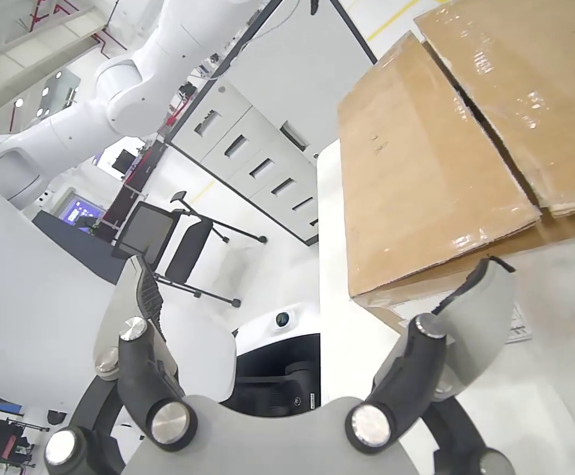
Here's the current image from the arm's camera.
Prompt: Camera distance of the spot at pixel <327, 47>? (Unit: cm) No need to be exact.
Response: I'd estimate 72 cm.

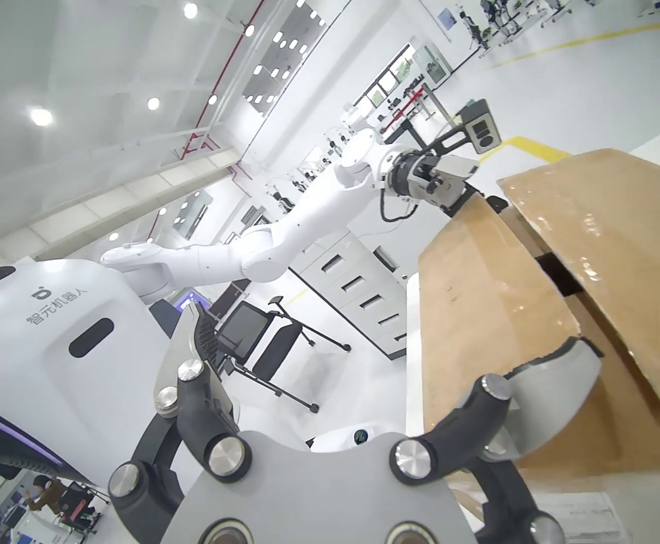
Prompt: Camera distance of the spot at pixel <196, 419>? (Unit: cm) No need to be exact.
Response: I'd estimate 7 cm.

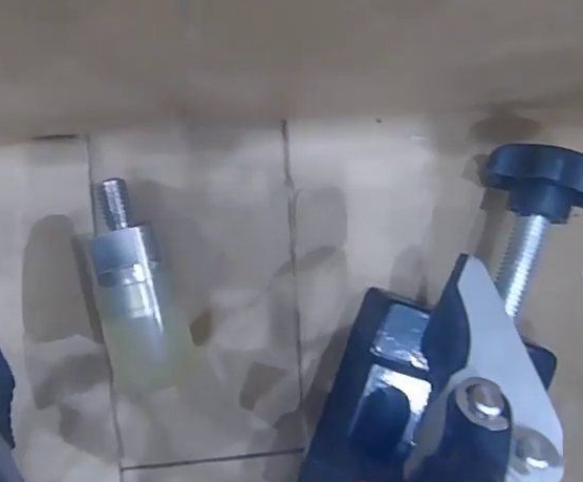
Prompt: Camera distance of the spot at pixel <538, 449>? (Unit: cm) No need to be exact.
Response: I'd estimate 9 cm.

